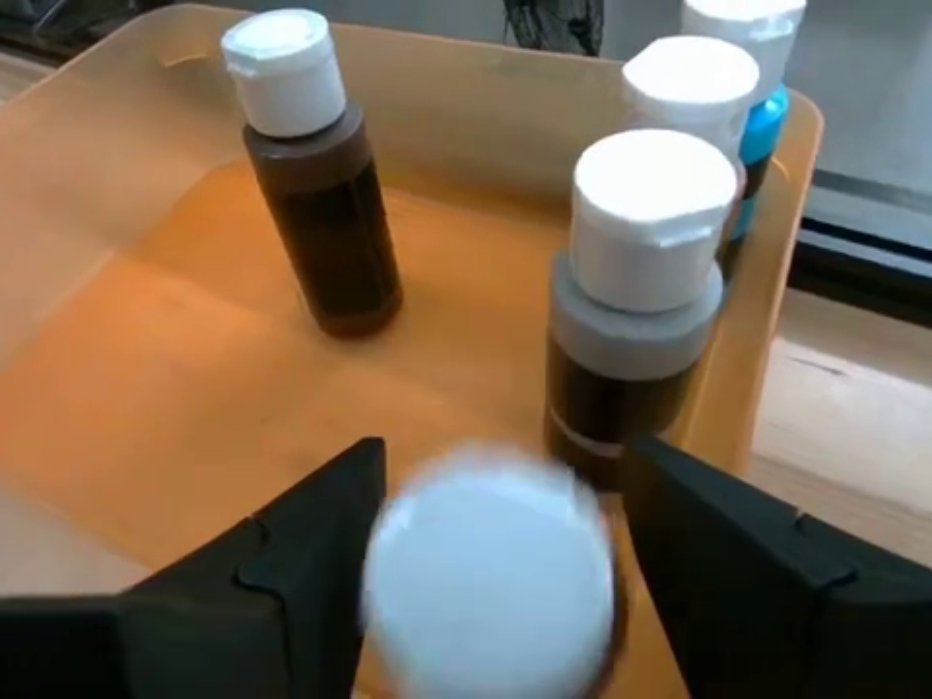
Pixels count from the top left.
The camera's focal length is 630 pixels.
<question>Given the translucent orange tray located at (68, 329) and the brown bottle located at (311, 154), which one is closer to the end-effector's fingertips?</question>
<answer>The brown bottle.</answer>
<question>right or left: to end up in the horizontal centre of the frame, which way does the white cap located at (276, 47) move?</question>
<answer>Right.</answer>
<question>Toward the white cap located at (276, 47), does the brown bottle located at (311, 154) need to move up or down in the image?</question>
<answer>Up.</answer>
